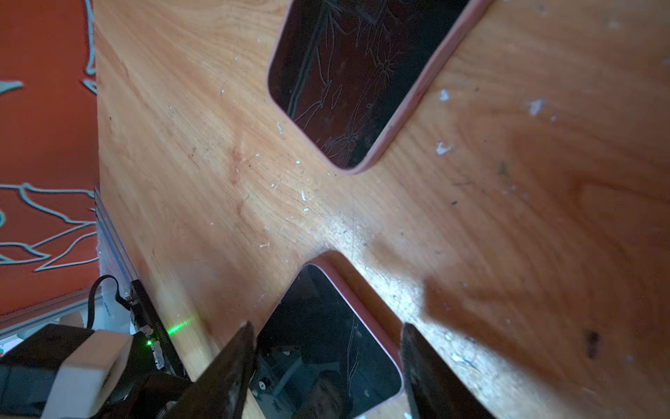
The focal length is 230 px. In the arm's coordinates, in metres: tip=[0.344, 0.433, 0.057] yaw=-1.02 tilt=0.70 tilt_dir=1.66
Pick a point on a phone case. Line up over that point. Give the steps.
Phone case: pixel (387, 136)
Going straight down, the gripper lands at: (356, 306)
Offset right in the image ≈ 0.013 m
Offset up in the image ≈ 0.074 m
Image right, in the arm's axes = (cos(yaw), sin(yaw)) = (cos(-1.02), sin(-1.02)) = (0.523, -0.852)
Image up, in the arm's axes = (-sin(yaw), cos(yaw)) = (0.852, 0.523)
Move = offset right · image right + offset up · image up = 0.013 · (0.523, -0.852) + 0.074 · (0.852, 0.523) = (0.070, 0.028) m
Goal = tip + move = (0.344, 0.433) + (0.070, 0.028) = (0.414, 0.461) m
Length of the move = √(0.070² + 0.028²) = 0.075 m
Lined up before the move (within 0.02 m)? 0.075 ≥ 0.02, so no
